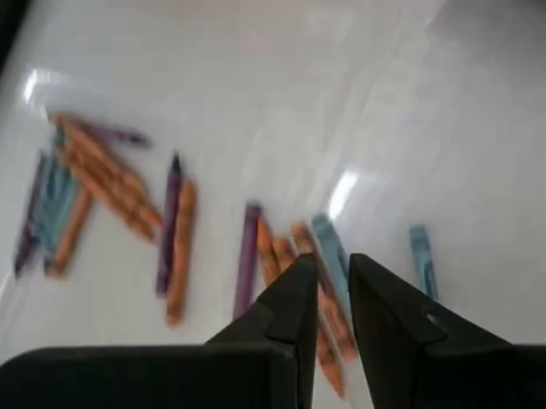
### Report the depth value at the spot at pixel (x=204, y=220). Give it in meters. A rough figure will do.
0.23 m

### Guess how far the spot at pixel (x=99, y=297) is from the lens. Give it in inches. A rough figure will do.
10 in

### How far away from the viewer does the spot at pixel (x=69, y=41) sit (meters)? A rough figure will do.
0.29 m

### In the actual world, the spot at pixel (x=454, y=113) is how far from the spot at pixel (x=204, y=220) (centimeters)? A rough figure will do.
16 cm

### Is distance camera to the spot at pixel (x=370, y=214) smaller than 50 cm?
yes

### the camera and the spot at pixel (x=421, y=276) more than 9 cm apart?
yes

